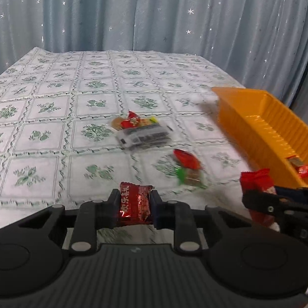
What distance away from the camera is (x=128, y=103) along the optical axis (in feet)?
1.227

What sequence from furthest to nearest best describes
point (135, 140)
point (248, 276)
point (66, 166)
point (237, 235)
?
point (135, 140)
point (66, 166)
point (237, 235)
point (248, 276)

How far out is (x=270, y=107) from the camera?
410 mm

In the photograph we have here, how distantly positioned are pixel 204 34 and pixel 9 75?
2.814ft

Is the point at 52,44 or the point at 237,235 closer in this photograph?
the point at 237,235

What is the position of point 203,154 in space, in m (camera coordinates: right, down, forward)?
(0.082, 0.002, 0.299)

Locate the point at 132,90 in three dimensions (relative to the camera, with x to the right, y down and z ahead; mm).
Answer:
(-48, -149, 414)

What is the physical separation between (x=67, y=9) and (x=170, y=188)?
2.564ft

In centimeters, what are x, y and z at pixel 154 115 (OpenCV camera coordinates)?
(0.0, -7.6, 36.1)

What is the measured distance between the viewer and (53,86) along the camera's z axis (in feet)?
1.257

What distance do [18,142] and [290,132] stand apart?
57.4cm

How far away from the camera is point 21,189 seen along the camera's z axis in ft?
0.643

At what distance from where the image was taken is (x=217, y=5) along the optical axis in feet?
2.210

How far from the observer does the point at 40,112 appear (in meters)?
0.314

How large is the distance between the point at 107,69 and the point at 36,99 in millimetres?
238

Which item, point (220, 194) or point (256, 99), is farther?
point (256, 99)

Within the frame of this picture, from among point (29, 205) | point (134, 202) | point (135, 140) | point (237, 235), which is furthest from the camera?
point (135, 140)

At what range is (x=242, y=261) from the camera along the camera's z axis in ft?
0.166

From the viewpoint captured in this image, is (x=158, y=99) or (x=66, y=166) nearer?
(x=66, y=166)

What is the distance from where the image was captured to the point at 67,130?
29.0 cm

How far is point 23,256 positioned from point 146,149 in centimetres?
24.9

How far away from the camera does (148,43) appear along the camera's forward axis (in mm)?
747

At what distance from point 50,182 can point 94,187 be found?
0.201 ft
